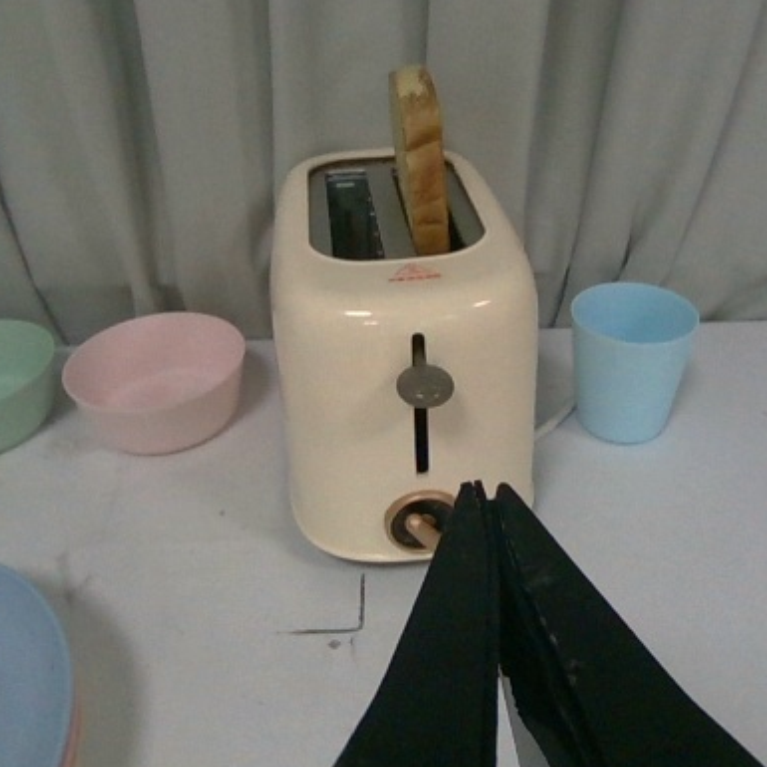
the toaster, width
Use cm.
=> 12.3 centimeters wide.
How far off is the toaster from whoever took this picture, in cm?
=> 34.9 centimeters or so.
So how long's the toaster, in cm?
=> Probably 18.1 centimeters.
